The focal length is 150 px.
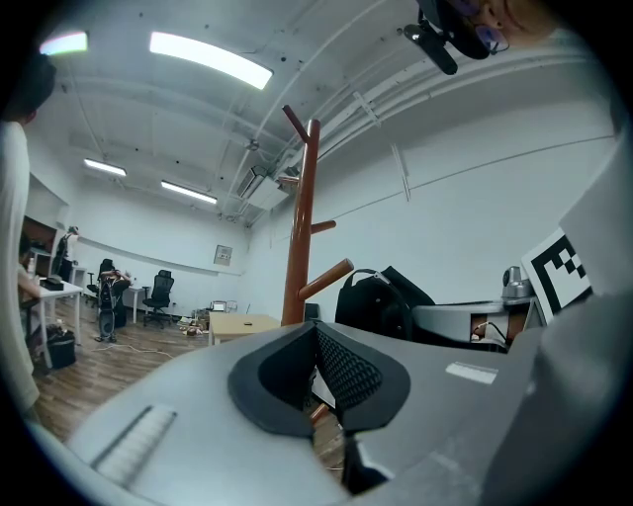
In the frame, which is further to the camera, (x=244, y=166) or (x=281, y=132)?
(x=244, y=166)

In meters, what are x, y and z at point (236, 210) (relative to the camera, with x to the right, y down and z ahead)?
(-2.310, -1.178, 3.936)

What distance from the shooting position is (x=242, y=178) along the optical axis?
2.868 metres

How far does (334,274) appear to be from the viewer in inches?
7.15

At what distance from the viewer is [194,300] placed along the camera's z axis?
3.241 metres

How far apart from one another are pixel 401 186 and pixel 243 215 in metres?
4.181

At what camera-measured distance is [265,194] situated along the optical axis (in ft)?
8.658

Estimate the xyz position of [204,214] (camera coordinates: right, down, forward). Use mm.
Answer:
(-3297, -1078, 3705)

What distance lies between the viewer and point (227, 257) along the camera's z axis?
4052mm

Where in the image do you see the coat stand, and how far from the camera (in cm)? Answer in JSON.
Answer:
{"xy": [300, 217], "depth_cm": 23.8}

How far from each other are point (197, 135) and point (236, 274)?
3.602m

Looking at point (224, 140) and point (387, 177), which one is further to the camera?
point (224, 140)

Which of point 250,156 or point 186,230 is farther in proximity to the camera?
point 186,230

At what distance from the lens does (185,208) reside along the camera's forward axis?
3.355 m

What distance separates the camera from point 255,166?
221.6 centimetres

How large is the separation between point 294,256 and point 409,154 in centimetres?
167.3

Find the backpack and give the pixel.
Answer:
(376, 302)

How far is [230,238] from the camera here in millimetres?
4165

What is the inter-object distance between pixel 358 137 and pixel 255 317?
10.289ft
